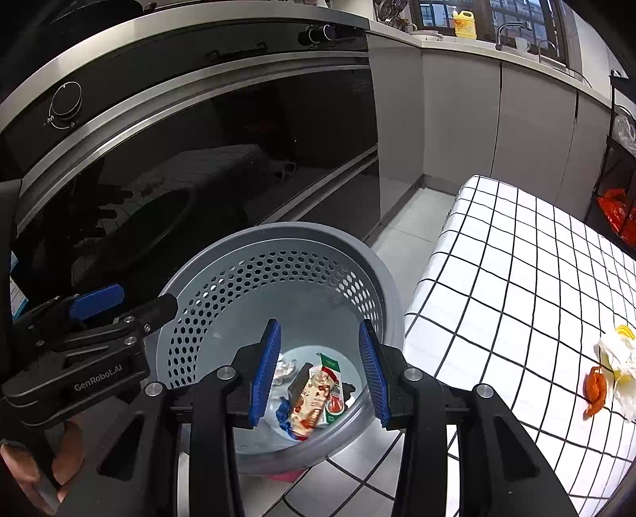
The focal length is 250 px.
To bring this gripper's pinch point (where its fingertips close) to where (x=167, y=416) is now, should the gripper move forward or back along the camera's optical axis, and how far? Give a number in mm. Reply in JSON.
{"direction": "back", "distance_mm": 72}

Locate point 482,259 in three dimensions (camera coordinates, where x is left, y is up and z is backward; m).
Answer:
(-0.187, 0.014, -0.236)

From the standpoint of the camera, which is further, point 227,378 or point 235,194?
point 235,194

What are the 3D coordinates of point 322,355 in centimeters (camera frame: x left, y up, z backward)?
(-0.5, -13.9, -38.9)

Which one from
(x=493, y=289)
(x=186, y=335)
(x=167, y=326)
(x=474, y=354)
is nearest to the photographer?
(x=474, y=354)

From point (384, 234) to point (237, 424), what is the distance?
94.3 centimetres

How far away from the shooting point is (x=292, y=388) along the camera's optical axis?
37.2 centimetres

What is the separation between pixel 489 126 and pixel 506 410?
3.737 feet

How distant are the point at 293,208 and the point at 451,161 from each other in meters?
0.907

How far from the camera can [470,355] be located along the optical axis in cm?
16.7

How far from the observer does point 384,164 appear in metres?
0.737

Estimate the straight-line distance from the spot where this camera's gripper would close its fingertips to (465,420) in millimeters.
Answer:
85

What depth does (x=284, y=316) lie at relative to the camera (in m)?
0.384

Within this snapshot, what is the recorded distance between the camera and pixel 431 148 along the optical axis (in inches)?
38.35

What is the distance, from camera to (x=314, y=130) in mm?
444

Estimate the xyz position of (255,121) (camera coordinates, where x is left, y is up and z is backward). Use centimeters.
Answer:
(10.4, 24.4, -33.5)

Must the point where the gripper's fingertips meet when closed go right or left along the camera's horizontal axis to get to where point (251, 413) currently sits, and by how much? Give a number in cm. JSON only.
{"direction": "left", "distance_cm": 2.2}

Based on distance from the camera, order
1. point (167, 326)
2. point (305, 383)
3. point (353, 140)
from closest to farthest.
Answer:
point (167, 326) < point (305, 383) < point (353, 140)

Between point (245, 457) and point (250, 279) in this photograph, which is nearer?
point (245, 457)

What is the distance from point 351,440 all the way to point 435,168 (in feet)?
4.021

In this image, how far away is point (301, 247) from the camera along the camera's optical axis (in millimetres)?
296

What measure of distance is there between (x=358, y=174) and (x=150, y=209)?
0.535 m

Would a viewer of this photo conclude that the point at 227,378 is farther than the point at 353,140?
No

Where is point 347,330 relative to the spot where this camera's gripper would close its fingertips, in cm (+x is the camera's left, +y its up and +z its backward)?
(-4.0, -5.0, -22.2)

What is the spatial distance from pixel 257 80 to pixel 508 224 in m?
0.440

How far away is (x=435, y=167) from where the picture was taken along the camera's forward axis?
1.034 meters

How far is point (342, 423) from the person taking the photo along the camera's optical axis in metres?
0.133
